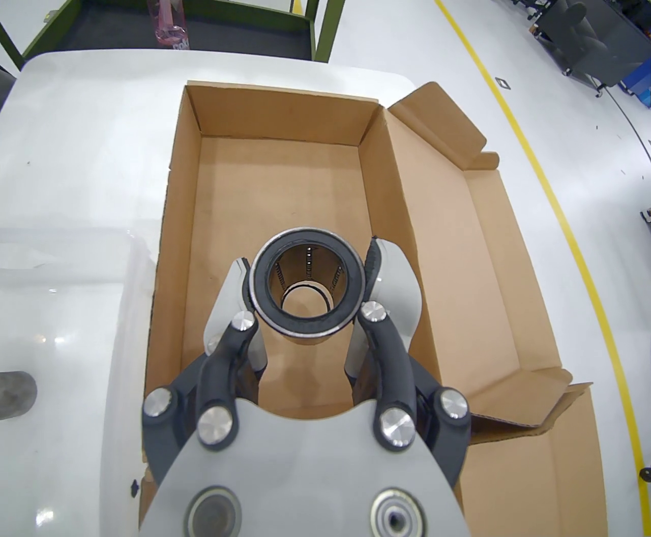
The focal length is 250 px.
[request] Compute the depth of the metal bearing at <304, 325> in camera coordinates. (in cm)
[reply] 10.1
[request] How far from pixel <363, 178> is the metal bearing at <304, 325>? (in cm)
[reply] 25.9
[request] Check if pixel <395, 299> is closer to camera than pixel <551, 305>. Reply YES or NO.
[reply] YES
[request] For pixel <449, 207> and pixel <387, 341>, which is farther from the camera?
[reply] pixel <449, 207>
